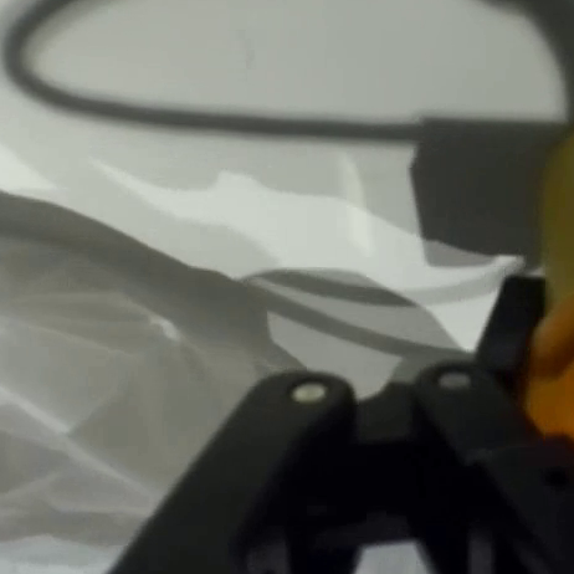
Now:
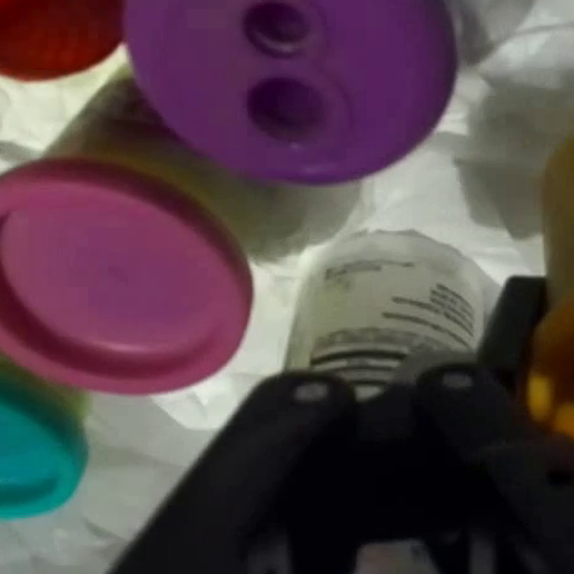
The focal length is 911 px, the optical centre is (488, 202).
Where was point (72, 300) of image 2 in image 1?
out of view
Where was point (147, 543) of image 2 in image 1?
on the gripper
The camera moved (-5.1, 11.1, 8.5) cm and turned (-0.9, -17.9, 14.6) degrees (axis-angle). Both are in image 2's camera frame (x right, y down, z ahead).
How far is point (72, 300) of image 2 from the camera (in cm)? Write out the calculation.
In image 1: out of view, so can't triangulate
Depth by eye ≈ 16.3 cm
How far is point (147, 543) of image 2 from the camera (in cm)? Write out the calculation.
In image 1: it moves with the camera, so can't triangulate
Depth by eye ≈ 9.2 cm
